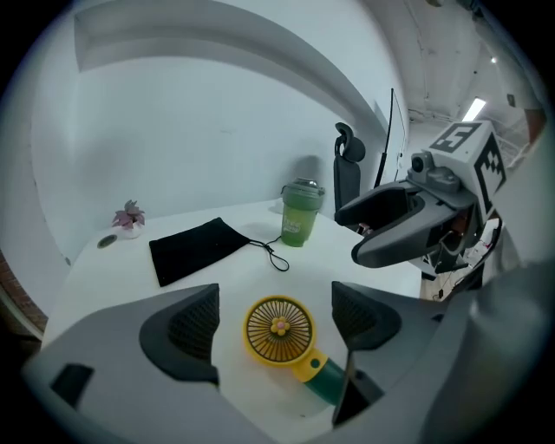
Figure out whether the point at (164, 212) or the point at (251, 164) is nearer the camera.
The point at (164, 212).
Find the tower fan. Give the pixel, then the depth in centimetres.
I can't answer that: there isn't a tower fan in the photo.
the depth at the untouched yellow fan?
The depth is 10.9 cm.
